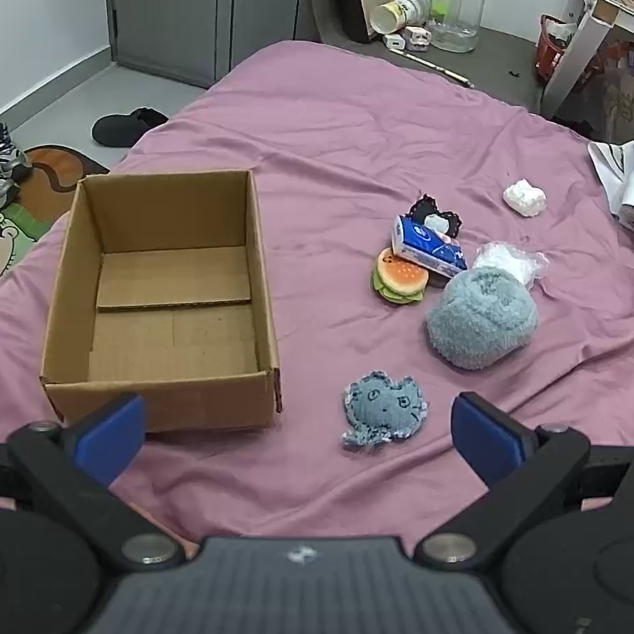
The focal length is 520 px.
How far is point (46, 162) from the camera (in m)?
1.255
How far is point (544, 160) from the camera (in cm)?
64.4
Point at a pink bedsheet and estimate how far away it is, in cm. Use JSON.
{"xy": [342, 138], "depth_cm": 62.8}
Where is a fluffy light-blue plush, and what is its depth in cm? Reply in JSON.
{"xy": [484, 315], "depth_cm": 38.3}
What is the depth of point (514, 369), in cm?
41.5
